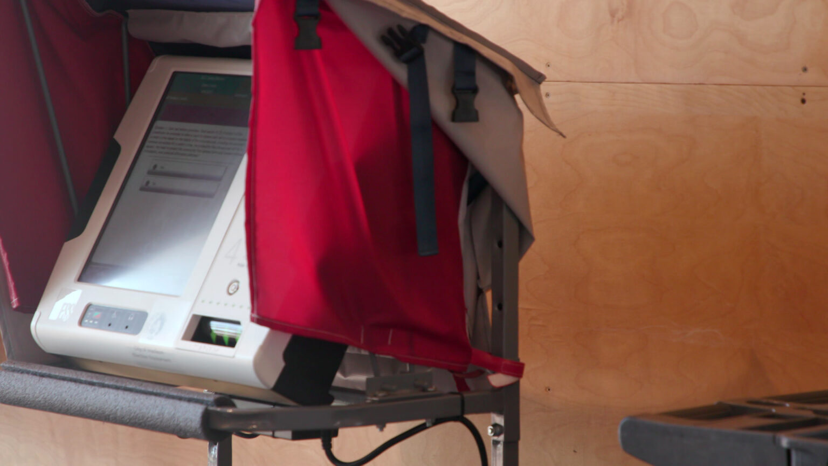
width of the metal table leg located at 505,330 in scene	1 inch
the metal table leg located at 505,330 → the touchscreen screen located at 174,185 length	17 inches
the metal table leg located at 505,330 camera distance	47 inches
